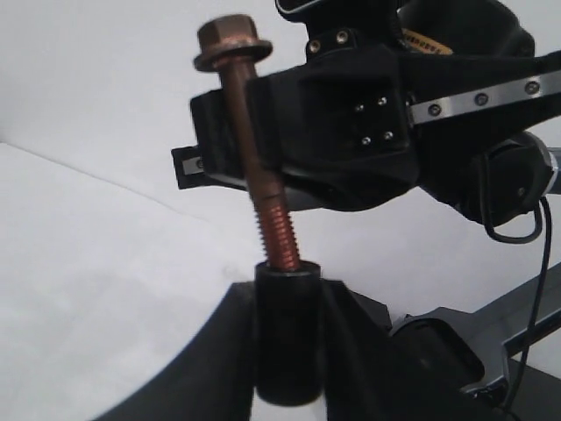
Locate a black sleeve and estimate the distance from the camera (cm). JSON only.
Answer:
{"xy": [288, 307], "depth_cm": 10.2}

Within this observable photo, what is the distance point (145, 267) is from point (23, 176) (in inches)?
9.61

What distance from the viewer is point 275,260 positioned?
10.8cm

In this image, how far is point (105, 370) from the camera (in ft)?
1.375

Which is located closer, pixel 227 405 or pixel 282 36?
pixel 227 405

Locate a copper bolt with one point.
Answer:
(247, 149)

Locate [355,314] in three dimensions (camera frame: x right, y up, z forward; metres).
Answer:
(0.016, -0.027, 0.095)

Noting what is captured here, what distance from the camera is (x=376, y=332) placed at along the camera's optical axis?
0.288ft

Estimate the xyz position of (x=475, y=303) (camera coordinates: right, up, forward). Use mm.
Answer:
(303, -173, 680)

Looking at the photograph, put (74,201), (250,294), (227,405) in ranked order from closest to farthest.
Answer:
(227,405), (250,294), (74,201)

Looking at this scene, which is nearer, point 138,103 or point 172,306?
point 172,306

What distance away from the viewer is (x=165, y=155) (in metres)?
0.673

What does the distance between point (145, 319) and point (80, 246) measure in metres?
0.142

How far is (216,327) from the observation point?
9.0 cm

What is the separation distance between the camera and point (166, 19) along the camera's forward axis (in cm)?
59.4

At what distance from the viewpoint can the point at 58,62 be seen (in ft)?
2.112

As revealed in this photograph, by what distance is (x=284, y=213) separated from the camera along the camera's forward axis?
111mm

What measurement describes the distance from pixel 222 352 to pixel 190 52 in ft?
1.908

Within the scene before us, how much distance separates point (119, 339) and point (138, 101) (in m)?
0.349
